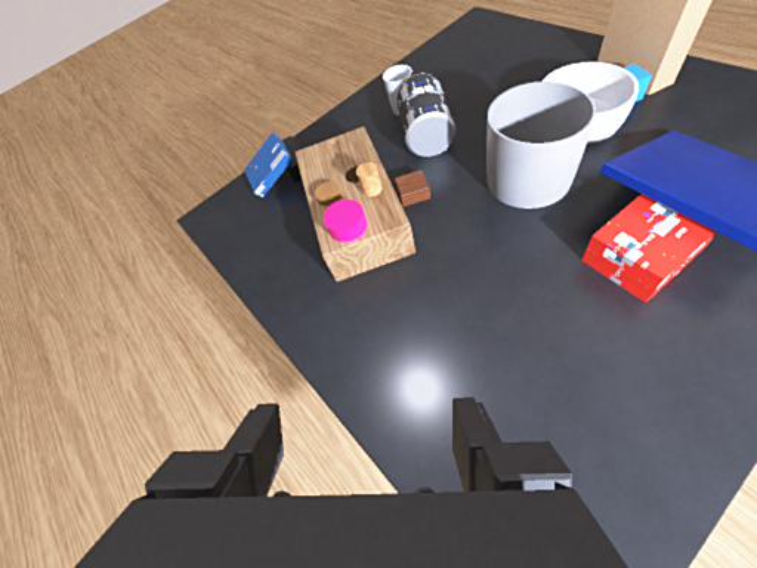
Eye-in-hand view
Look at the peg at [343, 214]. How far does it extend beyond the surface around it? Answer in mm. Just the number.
21
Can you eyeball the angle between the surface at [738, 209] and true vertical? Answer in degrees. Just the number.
71
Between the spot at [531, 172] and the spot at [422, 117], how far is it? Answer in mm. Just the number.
177
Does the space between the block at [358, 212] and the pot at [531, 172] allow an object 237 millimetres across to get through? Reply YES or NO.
NO
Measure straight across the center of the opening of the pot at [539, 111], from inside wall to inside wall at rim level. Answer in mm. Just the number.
110
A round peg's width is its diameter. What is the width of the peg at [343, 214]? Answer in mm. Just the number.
49
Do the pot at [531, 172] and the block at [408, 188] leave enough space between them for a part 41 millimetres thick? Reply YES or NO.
YES
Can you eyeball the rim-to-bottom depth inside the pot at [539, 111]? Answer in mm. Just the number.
95
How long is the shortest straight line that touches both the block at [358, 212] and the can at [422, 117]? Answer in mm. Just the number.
50
